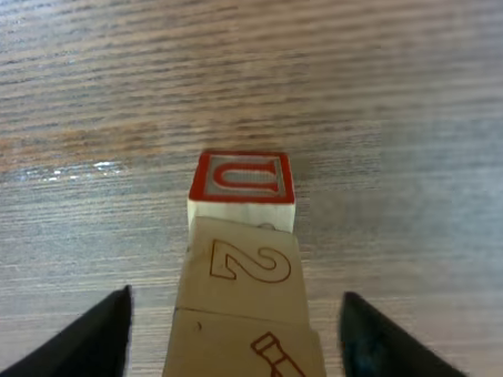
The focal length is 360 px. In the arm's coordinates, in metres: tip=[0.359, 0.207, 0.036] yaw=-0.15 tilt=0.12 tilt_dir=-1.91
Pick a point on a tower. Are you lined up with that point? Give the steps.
Tower: pixel (239, 263)
Going straight down, the gripper lands at: (238, 205)
Offset right in the image ≈ 0.001 m
Offset up in the image ≈ 0.014 m (measured parallel to the ground, though from here the point appears below the landing spot)
Image right, in the arm's axes = (cos(yaw), sin(yaw)) = (cos(-0.15), sin(-0.15)) = (0.989, -0.149)
Image up, in the arm's axes = (-sin(yaw), cos(yaw)) = (0.149, 0.989)
Move = offset right × image right + offset up × image up = 0.001 × (0.989, -0.149) + 0.014 × (0.149, 0.989) = (0.003, 0.014) m
New position = tip + move = (0.359, 0.207) + (0.003, 0.014) = (0.362, 0.221) m
Distance to move = √(0.003² + 0.014²) = 0.014 m
Lined up (within 0.02 m)? 0.014 < 0.02, so yes
